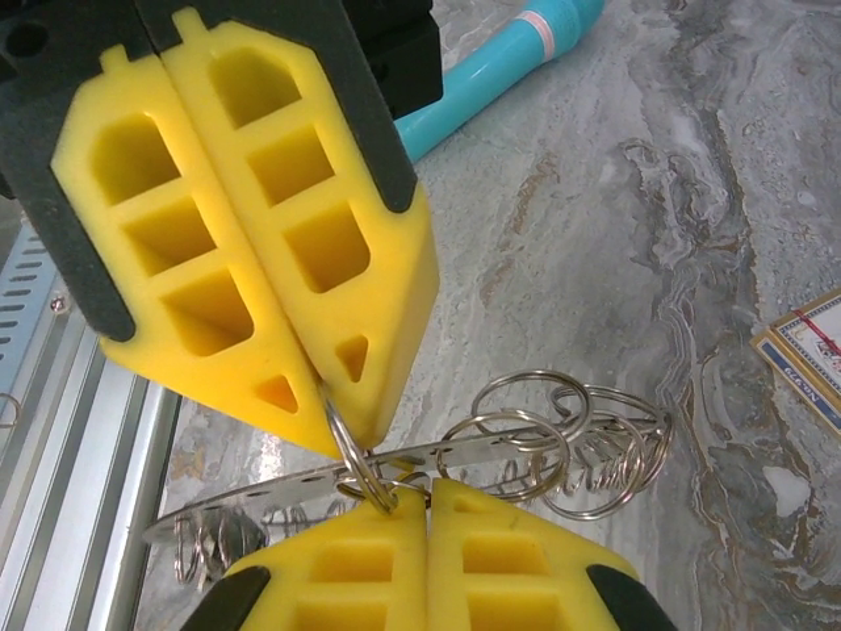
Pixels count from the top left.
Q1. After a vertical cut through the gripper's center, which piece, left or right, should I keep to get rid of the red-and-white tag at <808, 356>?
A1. left

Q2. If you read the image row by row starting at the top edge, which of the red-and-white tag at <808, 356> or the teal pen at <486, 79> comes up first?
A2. the teal pen

